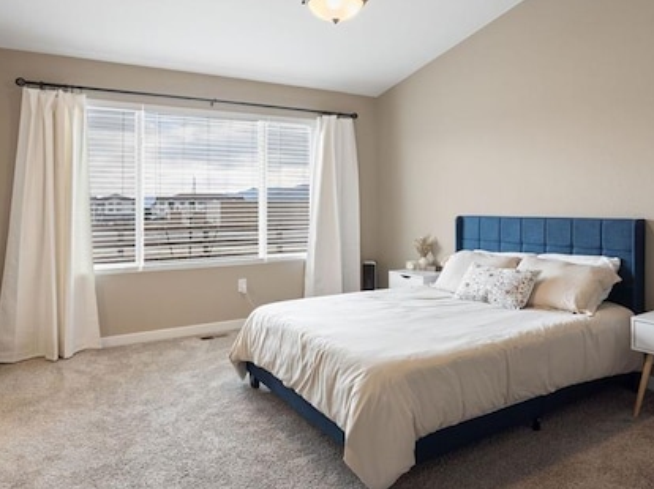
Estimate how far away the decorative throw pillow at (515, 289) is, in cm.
337.1
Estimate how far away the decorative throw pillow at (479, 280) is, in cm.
360.4
